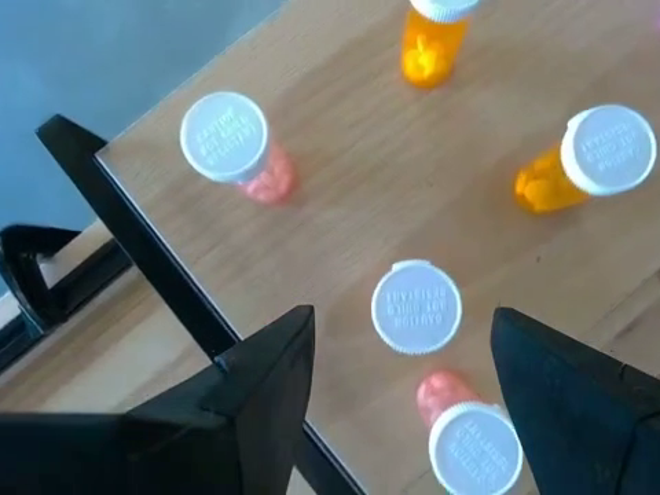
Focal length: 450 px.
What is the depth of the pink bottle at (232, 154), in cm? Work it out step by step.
Real size ≈ 2.3 cm
Endpoints: (201, 173), (269, 134)
Apparent size = √((269 - 201)² + (173 - 134)²) = 78 px
Depth = focal length · real size / apparent size = 450 · 2.3 / 78 = 13.3 cm
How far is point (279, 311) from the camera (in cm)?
18.8
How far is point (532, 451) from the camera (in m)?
0.09
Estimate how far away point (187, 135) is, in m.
0.13
